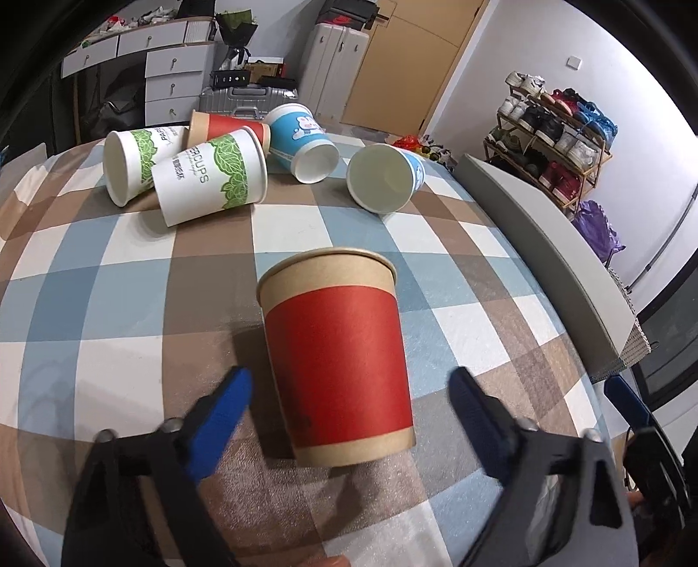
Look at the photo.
Let's figure out how wide the red paper cup located at <328, 304> is. I need it in m. Roughly is fine. Answer in JSON.
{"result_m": 0.05}
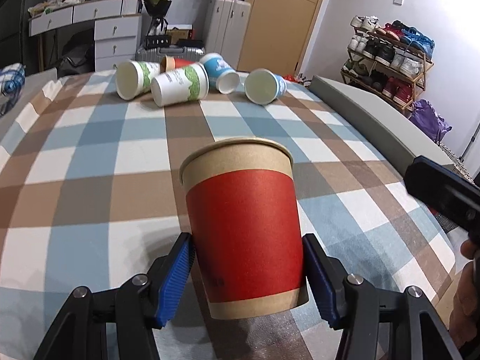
Let's figure out how wide the red cup located at <238, 183> is. I need it in m. Roughly is fine. Answer in JSON.
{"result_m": 0.05}
